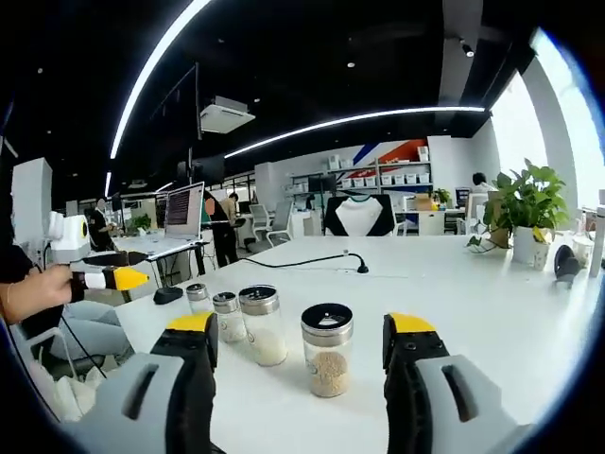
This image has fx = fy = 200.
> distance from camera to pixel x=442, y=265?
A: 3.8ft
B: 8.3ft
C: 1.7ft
C
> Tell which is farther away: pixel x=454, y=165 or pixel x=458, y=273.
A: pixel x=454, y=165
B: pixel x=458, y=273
A
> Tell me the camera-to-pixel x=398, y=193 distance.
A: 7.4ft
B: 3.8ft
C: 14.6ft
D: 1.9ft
C
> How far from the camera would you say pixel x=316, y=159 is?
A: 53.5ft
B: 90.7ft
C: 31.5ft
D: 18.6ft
D
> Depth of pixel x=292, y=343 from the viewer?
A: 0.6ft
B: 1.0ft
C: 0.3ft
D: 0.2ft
B
